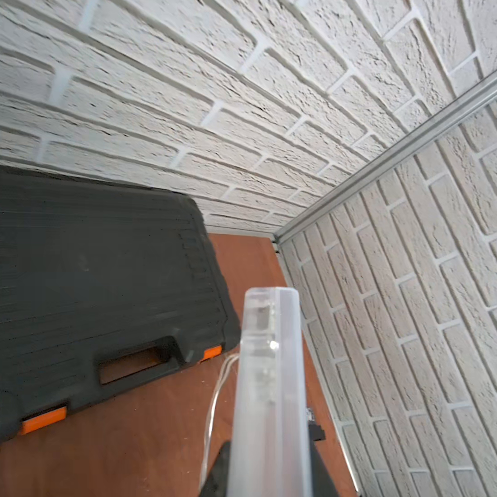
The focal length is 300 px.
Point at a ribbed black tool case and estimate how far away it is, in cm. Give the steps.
Pixel: (61, 272)
Opposite edges: (16, 169), (94, 402)
Size in pixels = √((94 - 16)² + (402 - 169)²) = 246 px
Actual size ≈ 27.8 cm
Depth = focal length · actual size / size in pixels = 300 · 27.8 / 246 = 33.9 cm
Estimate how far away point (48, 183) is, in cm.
38.7
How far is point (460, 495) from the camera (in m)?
0.617
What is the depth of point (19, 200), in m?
0.357
